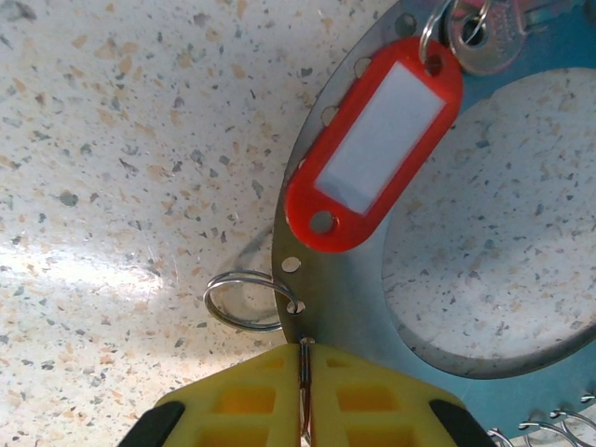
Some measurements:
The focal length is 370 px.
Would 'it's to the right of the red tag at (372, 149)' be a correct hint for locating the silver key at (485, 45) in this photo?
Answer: yes
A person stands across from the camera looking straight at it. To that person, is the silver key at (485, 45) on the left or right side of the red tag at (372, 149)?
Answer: left
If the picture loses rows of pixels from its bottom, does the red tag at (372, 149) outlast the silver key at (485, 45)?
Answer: no
